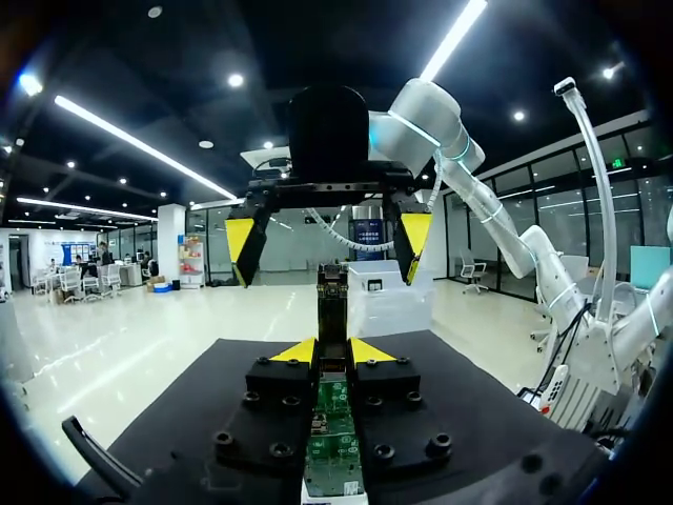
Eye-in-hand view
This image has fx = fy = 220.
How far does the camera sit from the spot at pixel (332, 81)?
1.80 m
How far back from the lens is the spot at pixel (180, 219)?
5.09 m
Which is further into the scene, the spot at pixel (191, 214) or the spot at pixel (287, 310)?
The spot at pixel (191, 214)
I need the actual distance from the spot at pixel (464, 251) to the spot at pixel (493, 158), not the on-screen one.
2.27 m
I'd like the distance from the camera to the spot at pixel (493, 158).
3.18 m
